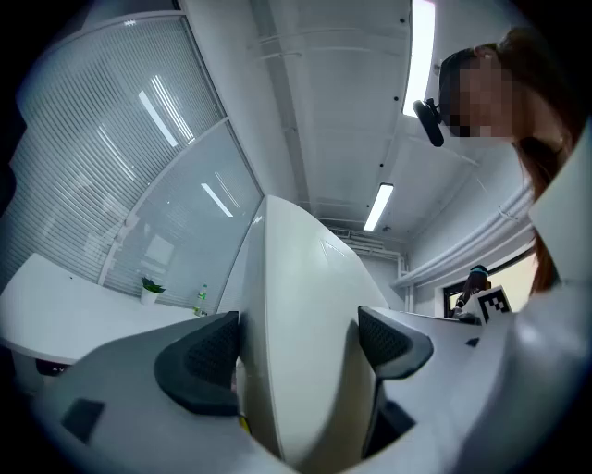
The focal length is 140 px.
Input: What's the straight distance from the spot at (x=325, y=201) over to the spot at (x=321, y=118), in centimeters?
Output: Roughly 174.3 cm
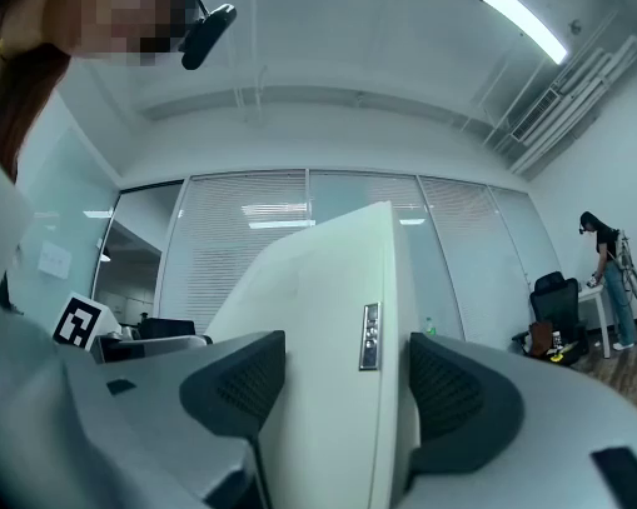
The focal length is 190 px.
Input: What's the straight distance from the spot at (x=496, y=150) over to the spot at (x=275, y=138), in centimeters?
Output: Roughly 333.2 cm
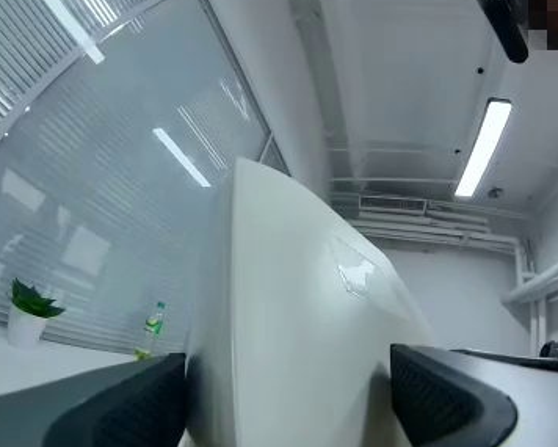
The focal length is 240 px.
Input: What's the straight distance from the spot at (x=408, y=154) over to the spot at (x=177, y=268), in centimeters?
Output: Roughly 282.8 cm
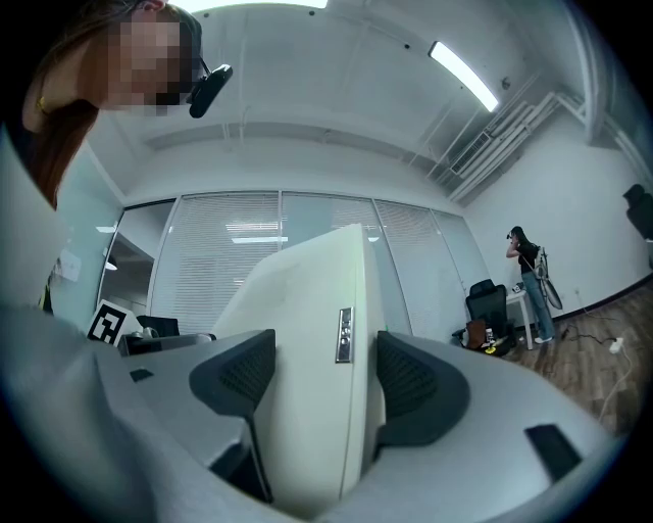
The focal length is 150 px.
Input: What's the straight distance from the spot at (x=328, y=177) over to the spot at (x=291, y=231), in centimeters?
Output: Roughly 89.6 cm
